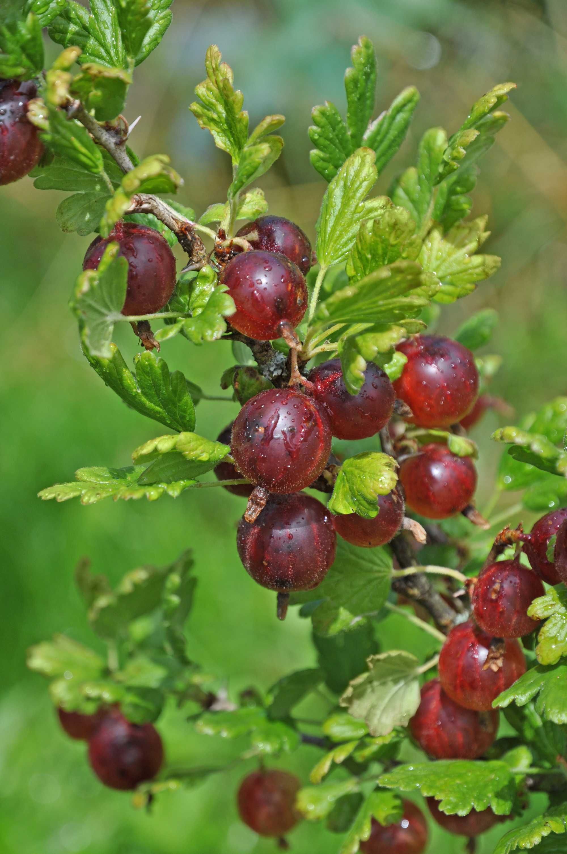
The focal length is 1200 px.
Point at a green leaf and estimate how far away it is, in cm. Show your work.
Pixel: (457, 785)
Edge pixels: (380, 776), (515, 792)
Size in pixels = sqrt((515 - 380)^2 + (792 - 776)^2) = 136 px
Physical size: about 2.4 cm
Depth = focal length * physical size / size in pixels = 1200 * 2.4 / 136 = 21.2 cm
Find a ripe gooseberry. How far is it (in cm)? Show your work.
Pixel: (281, 440)
Edge pixels: (280, 388), (282, 492)
Size in pixels = sqrt((282 - 280)^2 + (492 - 388)^2) = 104 px
Physical size: about 1.7 cm
Depth = focal length * physical size / size in pixels = 1200 * 1.7 / 104 = 19.6 cm
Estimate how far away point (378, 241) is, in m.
0.20
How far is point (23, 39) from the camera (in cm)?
19.2
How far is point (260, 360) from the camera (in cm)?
21.5
